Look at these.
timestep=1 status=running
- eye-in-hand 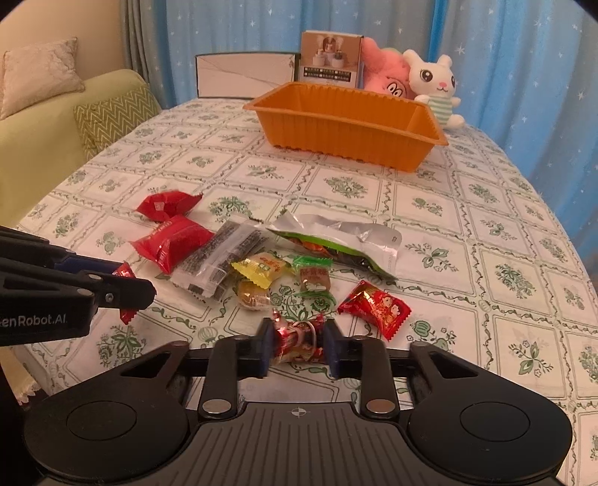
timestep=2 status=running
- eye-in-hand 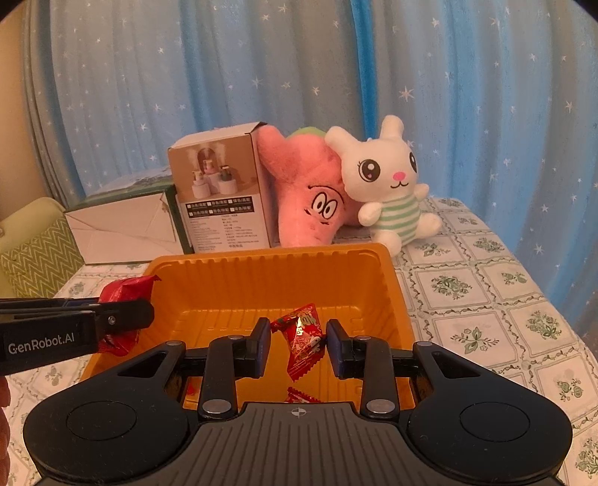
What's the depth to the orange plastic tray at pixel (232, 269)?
29.7 centimetres
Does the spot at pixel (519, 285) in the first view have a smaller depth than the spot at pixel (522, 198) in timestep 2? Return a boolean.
True
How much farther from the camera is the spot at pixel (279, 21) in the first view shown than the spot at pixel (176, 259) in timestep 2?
41.4 centimetres
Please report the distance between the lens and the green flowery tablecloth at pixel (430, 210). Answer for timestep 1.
29.3 centimetres
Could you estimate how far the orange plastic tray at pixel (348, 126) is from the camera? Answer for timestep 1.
31.4 centimetres
